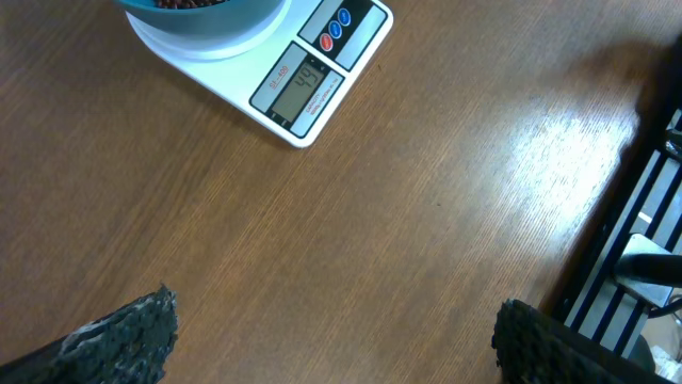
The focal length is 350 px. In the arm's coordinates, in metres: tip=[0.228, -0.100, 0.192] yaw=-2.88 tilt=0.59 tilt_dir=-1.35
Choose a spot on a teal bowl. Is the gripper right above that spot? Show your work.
Teal bowl: pixel (228, 19)
Going straight down, the gripper lands at: (333, 264)
Error right in the picture ≈ -0.076 m
Error up in the picture ≈ 0.173 m
Picture right, in the arm's axes = (cos(yaw), sin(yaw)) = (cos(-2.88), sin(-2.88)) = (-0.966, -0.259)
Picture up, in the arm's axes = (-sin(yaw), cos(yaw)) = (0.259, -0.966)
Move = error right × picture right + error up × picture up = -0.076 × (-0.966, -0.259) + 0.173 × (0.259, -0.966) = (0.118, -0.147) m
New position = tip + move = (0.228, -0.100) + (0.118, -0.147) = (0.346, -0.247) m
Distance to move = √(0.118² + (-0.147)²) = 0.189 m
Lined up (within 0.02 m)? 0.189 ≥ 0.02, so no
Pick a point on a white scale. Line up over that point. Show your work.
White scale: pixel (285, 76)
Going straight down, the gripper lands at: (333, 264)
Error right in the picture ≈ -0.043 m
Error up in the picture ≈ 0.159 m
Picture right, in the arm's axes = (cos(yaw), sin(yaw)) = (cos(-2.88), sin(-2.88)) = (-0.966, -0.259)
Picture up, in the arm's axes = (-sin(yaw), cos(yaw)) = (0.259, -0.966)
Move = error right × picture right + error up × picture up = -0.043 × (-0.966, -0.259) + 0.159 × (0.259, -0.966) = (0.083, -0.142) m
New position = tip + move = (0.228, -0.100) + (0.083, -0.142) = (0.311, -0.242) m
Distance to move = √(0.083² + (-0.142)²) = 0.164 m
Lined up to begin with (within 0.02 m)? 0.164 ≥ 0.02, so no
